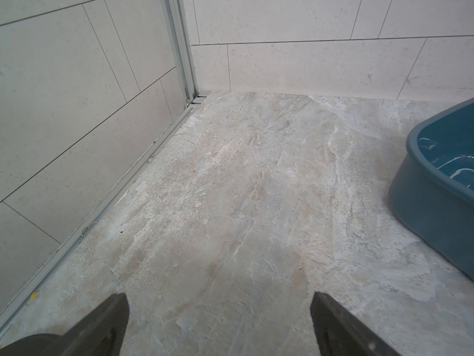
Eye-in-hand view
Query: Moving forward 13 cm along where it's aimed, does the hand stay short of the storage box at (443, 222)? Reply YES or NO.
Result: NO
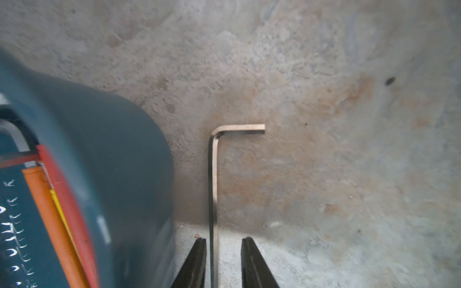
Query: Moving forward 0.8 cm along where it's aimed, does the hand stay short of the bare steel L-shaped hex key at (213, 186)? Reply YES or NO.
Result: YES
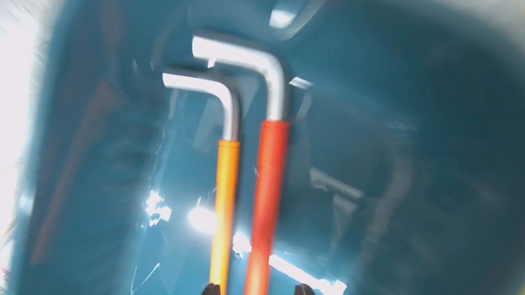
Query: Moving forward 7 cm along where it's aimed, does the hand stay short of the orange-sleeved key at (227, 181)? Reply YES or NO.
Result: NO
